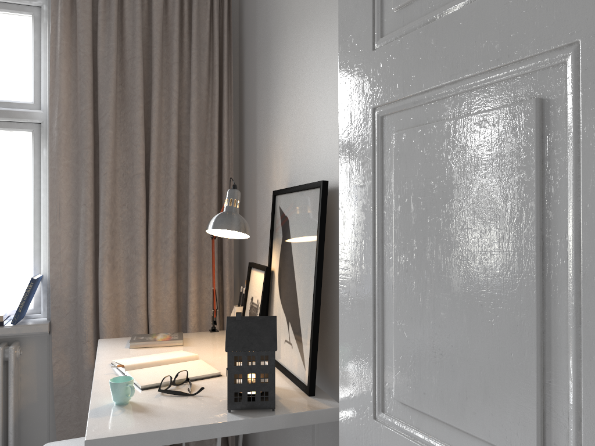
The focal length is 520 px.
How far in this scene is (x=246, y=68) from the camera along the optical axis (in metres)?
2.54

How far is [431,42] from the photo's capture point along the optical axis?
862mm

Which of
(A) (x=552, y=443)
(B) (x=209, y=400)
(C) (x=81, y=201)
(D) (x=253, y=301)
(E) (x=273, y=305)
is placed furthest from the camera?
(C) (x=81, y=201)

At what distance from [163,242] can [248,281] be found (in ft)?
1.89

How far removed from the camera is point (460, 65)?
31.7 inches

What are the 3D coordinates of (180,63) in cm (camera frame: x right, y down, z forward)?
(-58, -78, 254)

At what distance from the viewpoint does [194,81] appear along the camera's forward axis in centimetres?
247

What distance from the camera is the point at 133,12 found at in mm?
2417

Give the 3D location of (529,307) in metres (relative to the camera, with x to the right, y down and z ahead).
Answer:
(0.31, 0.12, 0.70)

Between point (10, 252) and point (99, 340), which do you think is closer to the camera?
point (99, 340)

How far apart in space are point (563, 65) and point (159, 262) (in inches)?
81.4

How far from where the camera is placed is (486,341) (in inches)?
30.0

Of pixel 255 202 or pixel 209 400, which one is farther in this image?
pixel 255 202

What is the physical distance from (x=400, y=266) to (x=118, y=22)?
6.85 feet

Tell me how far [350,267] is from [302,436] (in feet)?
3.19

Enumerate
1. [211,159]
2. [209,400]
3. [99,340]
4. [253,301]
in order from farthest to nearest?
[211,159] → [99,340] → [253,301] → [209,400]

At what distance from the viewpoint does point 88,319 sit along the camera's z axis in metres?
2.30

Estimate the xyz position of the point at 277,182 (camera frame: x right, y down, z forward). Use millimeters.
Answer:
(-80, -157, 2061)

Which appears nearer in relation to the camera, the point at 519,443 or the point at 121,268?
the point at 519,443

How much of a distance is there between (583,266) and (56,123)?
7.38ft

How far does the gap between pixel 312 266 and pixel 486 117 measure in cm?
85

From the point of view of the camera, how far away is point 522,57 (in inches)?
27.9

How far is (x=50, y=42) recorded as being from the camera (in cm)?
240
